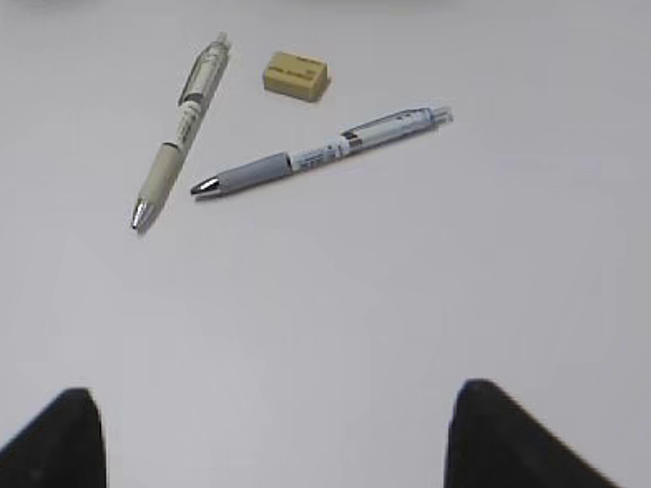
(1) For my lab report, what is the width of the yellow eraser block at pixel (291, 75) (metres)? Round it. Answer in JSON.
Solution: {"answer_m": 0.02}
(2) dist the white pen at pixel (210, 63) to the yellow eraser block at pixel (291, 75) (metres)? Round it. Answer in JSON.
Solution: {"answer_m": 0.05}
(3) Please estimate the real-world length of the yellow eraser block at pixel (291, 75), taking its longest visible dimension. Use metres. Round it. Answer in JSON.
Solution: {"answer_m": 0.04}
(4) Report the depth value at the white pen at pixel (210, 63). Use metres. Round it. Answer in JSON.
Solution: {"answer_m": 0.47}
